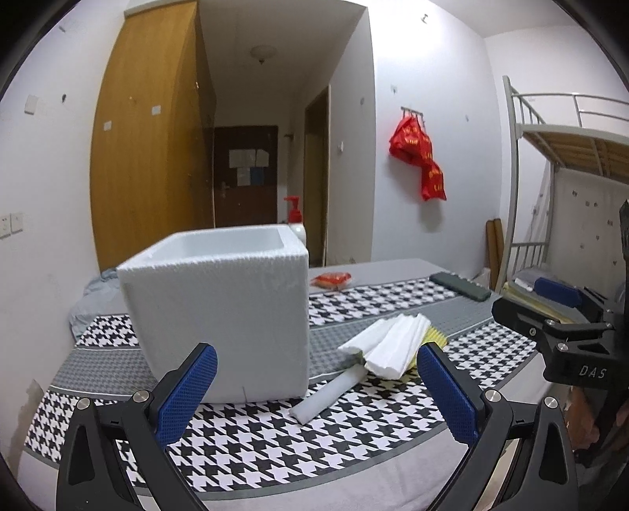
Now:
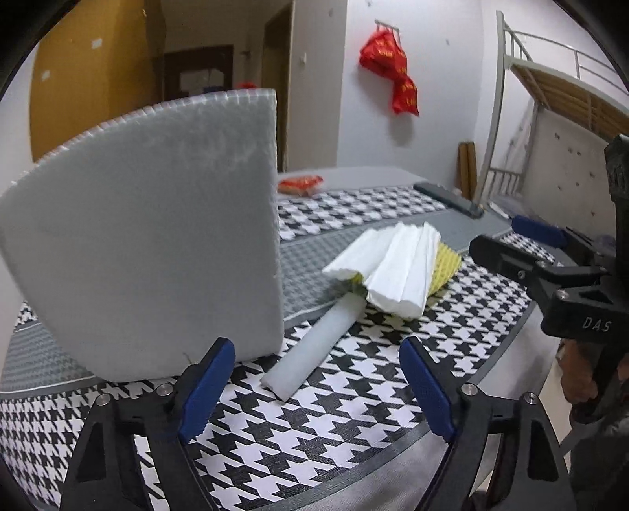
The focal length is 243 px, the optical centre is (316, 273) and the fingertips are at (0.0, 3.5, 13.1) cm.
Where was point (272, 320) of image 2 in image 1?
[300, 374]
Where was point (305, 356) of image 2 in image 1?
[320, 400]
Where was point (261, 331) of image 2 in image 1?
[293, 380]
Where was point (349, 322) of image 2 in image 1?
[354, 382]
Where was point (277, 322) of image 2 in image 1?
[304, 376]
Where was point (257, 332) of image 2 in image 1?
[290, 381]
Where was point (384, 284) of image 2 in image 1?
[378, 357]
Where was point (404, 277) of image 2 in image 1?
[392, 352]
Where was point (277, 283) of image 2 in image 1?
[306, 351]
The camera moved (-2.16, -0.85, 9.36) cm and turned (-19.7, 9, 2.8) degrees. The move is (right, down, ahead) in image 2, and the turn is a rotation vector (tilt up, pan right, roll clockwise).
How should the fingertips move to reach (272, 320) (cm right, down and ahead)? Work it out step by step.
Same point in image 1: (300, 374)
Lens distortion: too large to triangulate
Depth ≈ 13.8 cm
Right of the camera = (x − centre x) × depth ÷ focal length = (272 − 316) × 13.8 ÷ 243 = -2.5 cm
Down from the camera = (y − centre y) × depth ÷ focal length = (320 − 273) × 13.8 ÷ 243 = 2.7 cm
From the fingertips = (right, down, depth) − fingertips = (-2.5, 2.7, 13.8) − (0.0, 3.5, 13.1) = (-2.5, -0.8, 0.7) cm
If I closed now, would that point be between the fingertips? maybe
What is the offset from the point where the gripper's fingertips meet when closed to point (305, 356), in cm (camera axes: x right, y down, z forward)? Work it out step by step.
Same point in image 1: (320, 400)
Lens distortion: too large to triangulate
Depth ≈ 15.0 cm
Right of the camera ≈ -0.7 cm
Down from the camera ≈ 5.4 cm
From the fingertips = (right, down, depth) − fingertips = (-0.7, 5.4, 15.0) − (0.0, 3.5, 13.1) = (-0.7, 1.9, 1.9) cm
If I closed now, would that point be between the fingertips? no
